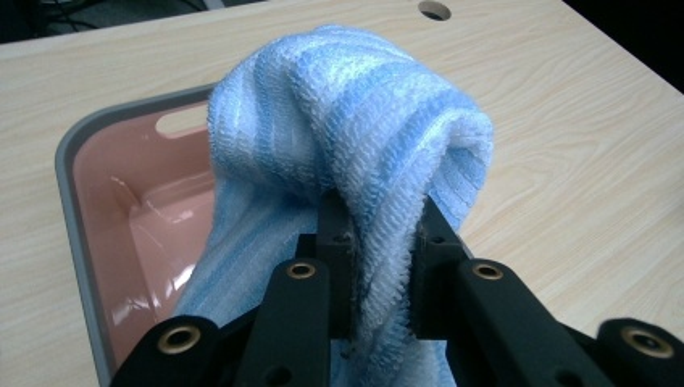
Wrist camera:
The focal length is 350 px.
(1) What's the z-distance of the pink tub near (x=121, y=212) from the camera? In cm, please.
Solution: 26.5 centimetres
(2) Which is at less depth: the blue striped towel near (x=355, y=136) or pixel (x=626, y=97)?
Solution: the blue striped towel near (x=355, y=136)
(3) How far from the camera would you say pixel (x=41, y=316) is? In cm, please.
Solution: 23.5 centimetres
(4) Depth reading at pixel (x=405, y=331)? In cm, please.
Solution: 8.4 centimetres
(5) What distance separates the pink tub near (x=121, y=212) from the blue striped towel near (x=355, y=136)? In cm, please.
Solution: 24.8 centimetres
